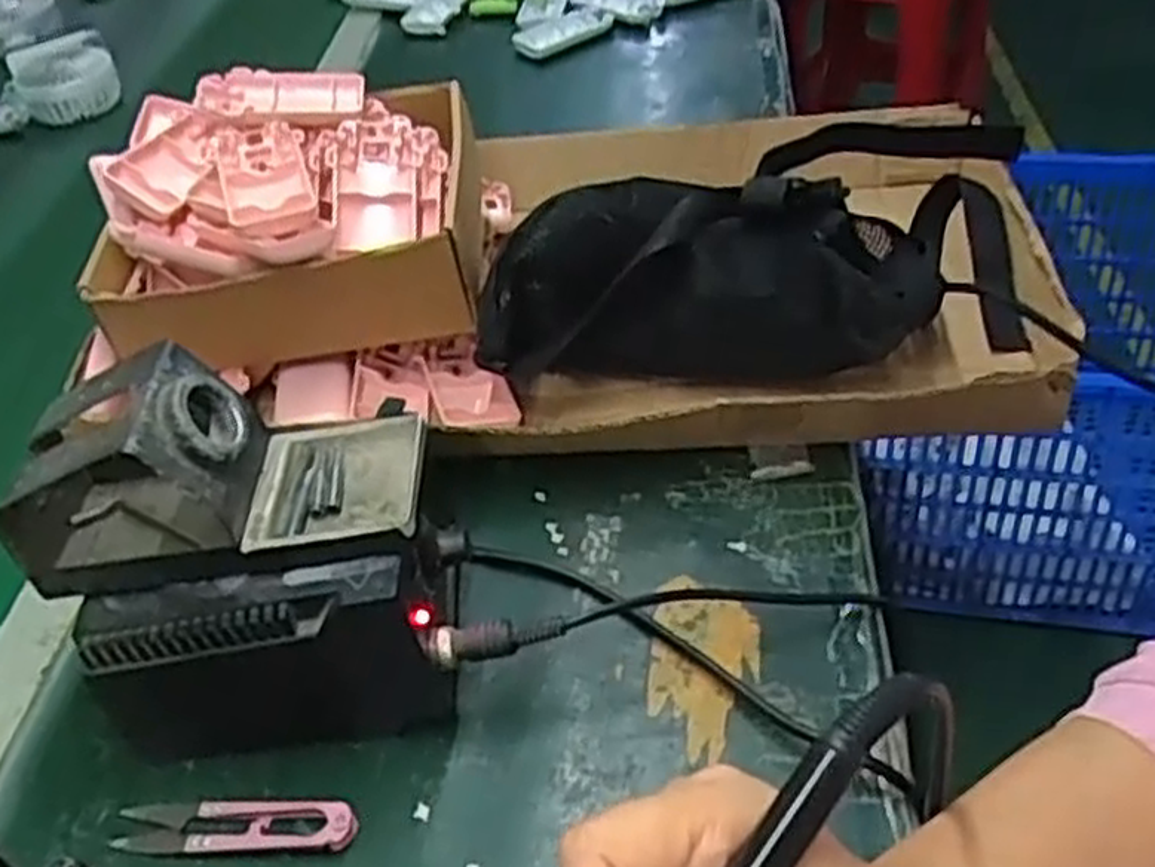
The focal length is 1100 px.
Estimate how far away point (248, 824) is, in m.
0.459
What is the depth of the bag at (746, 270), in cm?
66.4
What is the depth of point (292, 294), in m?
0.612
